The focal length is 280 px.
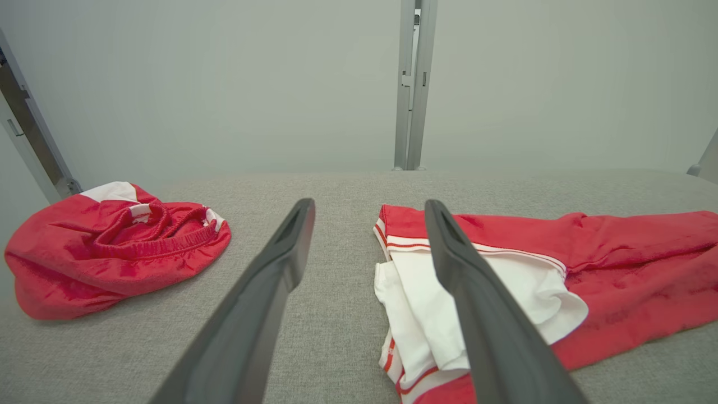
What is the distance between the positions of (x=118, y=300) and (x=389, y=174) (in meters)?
0.39

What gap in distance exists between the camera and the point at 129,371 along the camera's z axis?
0.20 metres

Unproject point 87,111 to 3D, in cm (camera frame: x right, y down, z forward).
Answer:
(-74.1, -22.8, 71.9)

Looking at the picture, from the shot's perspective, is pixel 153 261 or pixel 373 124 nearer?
pixel 153 261

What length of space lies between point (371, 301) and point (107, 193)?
0.35 metres

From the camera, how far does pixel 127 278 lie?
23.1 cm

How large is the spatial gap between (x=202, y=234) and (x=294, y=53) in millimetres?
538

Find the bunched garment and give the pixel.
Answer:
(113, 242)

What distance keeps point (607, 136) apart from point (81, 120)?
151.2 cm

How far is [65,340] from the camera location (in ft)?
0.72

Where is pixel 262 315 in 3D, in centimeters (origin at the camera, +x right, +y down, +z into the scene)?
(-2.3, 2.9, 6.5)

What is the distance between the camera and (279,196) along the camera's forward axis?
41.5 centimetres

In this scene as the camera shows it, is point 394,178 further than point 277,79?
No

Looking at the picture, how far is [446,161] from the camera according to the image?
814 millimetres

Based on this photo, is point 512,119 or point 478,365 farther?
point 512,119

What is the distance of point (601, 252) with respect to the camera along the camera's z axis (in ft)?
0.85

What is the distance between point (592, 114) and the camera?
74.5 cm

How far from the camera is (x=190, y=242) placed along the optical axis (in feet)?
0.93
